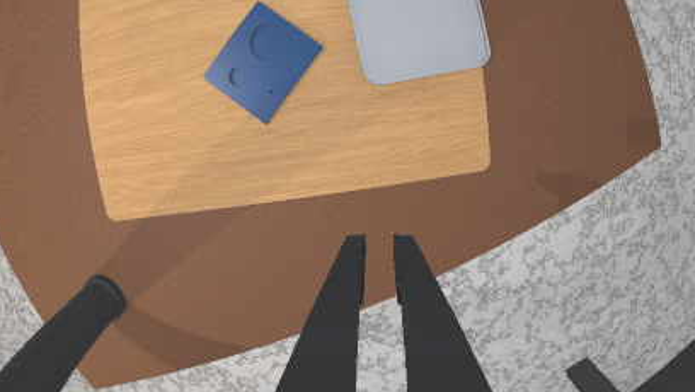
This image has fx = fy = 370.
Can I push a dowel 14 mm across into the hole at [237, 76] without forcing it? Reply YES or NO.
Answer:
YES.
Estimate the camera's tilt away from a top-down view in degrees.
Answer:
Roughly 15 deg.
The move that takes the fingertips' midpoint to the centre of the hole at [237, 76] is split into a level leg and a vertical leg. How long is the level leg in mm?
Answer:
Roughly 181 mm.
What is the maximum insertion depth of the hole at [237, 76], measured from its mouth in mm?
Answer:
Roughly 8 mm.
